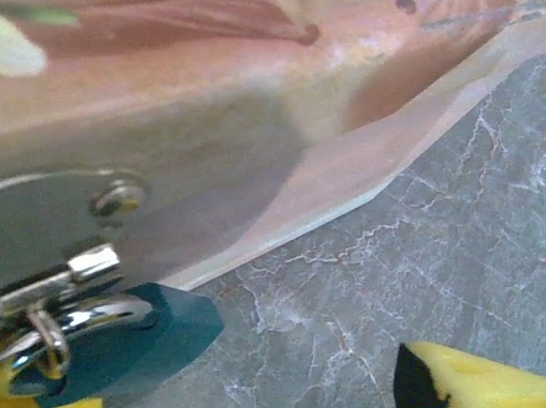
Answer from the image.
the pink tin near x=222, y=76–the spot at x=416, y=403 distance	2.6 inches.
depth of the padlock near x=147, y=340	2.7 inches.
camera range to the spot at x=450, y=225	6.7 inches.
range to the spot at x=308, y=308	5.2 inches.
